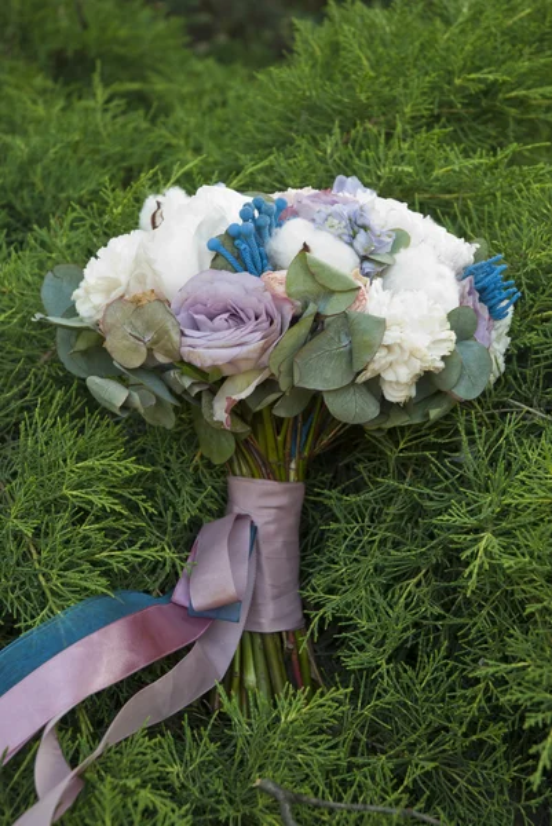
End to end, the green leaf at (x=291, y=348) spans about 1.8 in.
Based on the photo, the length of the white carnation at (x=406, y=340) is estimated at 2.4 in.
The bundled stem at (x=281, y=466) is at a depth of 32.1 in.
Measured in 3D, the distance from the bundled stem at (x=281, y=466) to the green leaf at (x=291, y=348) is 3.7 in.
A grasp on the purple rose at (x=229, y=321) requires a jaw opening of about 2.5 in.
